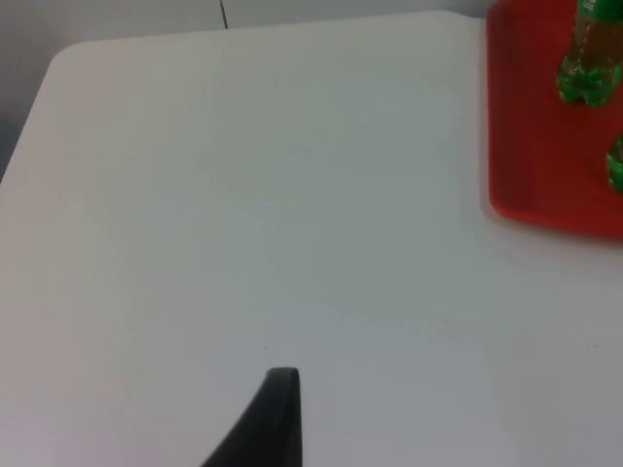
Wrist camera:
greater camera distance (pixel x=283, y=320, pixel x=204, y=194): pixel x=204, y=194
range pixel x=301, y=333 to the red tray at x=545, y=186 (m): 0.258
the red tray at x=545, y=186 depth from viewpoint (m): 0.535
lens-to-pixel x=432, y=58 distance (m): 0.674
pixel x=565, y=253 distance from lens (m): 0.490
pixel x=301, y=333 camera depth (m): 0.459
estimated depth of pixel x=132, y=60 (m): 0.713
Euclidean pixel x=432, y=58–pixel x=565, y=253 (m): 0.292
